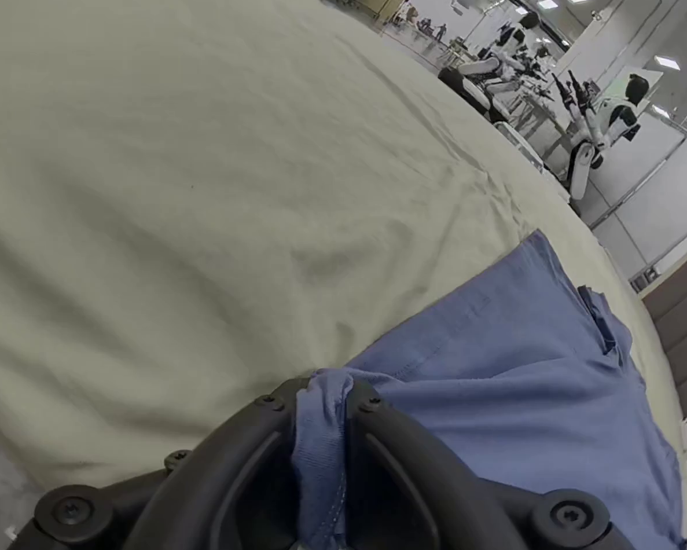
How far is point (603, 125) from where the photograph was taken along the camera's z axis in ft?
6.069

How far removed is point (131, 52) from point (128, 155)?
11.7 centimetres

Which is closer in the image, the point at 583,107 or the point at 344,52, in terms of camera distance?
the point at 344,52

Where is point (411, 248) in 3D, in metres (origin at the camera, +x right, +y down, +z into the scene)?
(0.053, -0.020, 0.252)

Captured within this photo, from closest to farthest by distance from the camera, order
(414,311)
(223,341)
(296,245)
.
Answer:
(223,341) < (296,245) < (414,311)

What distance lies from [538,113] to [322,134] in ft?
14.299

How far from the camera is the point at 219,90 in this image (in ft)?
0.716

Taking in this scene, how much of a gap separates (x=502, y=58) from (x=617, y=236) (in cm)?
226.4

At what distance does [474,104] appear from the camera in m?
3.243

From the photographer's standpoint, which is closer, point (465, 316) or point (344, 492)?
point (344, 492)

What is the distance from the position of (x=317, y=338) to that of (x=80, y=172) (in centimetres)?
13.8

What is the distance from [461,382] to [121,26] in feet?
1.180

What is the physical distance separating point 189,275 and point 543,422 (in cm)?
25.7

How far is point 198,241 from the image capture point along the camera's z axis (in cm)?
15.1

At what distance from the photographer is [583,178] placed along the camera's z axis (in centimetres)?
219.8

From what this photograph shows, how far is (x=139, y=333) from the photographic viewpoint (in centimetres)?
11.8

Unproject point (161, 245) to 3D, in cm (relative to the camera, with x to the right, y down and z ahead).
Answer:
(-8.6, -1.3, 13.9)

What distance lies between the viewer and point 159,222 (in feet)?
0.420

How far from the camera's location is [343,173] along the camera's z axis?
0.812 ft

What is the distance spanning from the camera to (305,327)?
0.166m

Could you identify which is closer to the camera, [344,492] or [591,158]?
[344,492]

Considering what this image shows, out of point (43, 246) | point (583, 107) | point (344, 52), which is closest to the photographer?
point (43, 246)

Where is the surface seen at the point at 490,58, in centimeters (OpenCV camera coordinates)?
(172.4, -240.9, 296.5)
